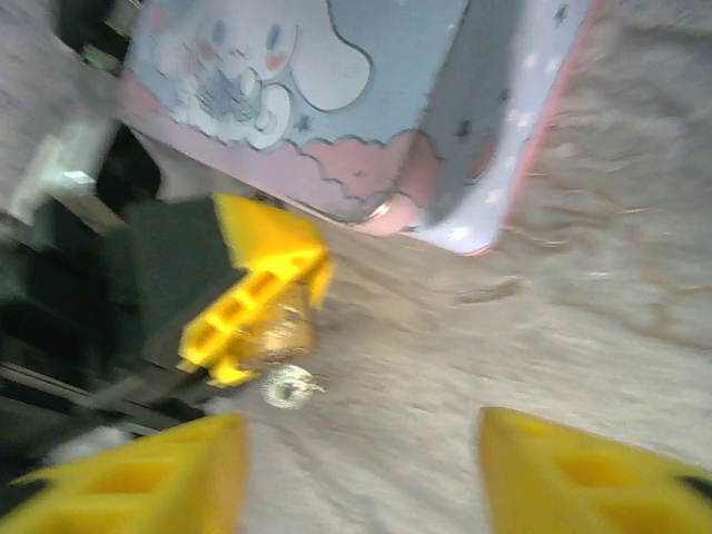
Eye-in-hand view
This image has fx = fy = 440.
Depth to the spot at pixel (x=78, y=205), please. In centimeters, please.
Estimated at 16.1 centimeters.

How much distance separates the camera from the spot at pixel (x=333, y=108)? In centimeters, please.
12.4 centimeters, roughly.

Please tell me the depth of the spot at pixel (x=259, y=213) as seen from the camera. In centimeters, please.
14.6 centimeters from the camera.

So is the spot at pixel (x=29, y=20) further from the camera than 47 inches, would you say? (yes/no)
no

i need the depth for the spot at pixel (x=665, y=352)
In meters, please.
Approximately 0.127 meters.

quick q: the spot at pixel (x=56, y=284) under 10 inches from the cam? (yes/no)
yes

